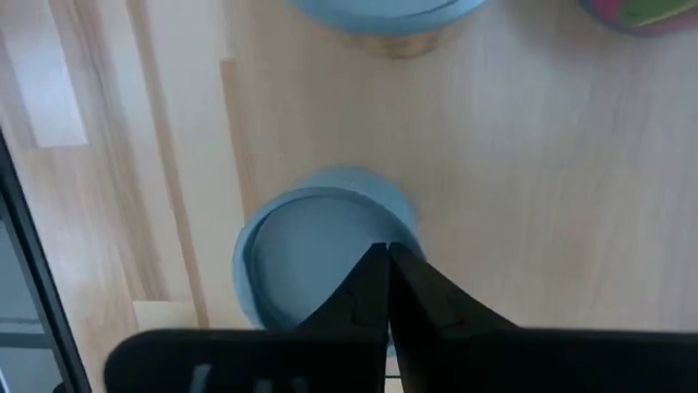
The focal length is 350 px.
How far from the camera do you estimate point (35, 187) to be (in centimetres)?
21.4

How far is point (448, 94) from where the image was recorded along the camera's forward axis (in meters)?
0.160

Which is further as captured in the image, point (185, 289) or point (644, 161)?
point (185, 289)

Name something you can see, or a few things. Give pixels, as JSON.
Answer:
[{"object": "blue-topped can", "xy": [322, 253]}]

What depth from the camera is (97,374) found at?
253mm

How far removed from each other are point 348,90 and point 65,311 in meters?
0.242

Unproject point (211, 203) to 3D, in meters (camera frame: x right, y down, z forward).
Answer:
(-0.080, 0.003, 0.199)

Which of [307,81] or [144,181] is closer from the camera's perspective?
[307,81]

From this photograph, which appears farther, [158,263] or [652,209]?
[158,263]

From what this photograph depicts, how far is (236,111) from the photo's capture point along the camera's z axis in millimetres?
182

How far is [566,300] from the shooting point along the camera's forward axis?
18.0 centimetres

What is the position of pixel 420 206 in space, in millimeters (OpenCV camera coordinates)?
(33, 4, 176)

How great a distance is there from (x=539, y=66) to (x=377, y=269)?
4.89 inches

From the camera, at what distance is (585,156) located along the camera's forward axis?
0.527 feet

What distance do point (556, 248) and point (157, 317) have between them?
0.239m

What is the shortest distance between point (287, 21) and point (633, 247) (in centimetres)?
19.6

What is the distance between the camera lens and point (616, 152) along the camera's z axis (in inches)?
6.23

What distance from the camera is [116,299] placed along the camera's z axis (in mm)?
230
